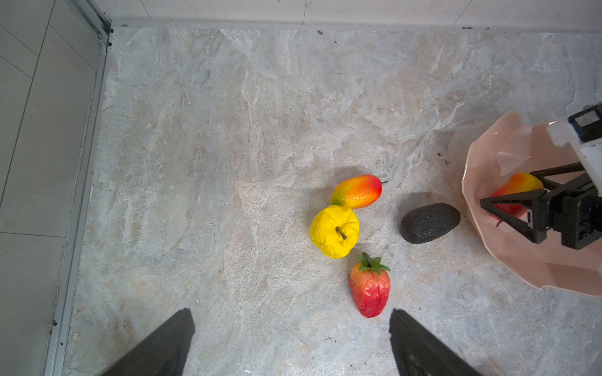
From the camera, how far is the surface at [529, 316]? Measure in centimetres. around 32.3 centimeters
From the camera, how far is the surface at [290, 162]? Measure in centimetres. around 34.4 centimeters
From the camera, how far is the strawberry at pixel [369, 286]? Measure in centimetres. around 28.5 centimeters
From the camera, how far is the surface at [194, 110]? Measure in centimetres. around 35.0 centimeters
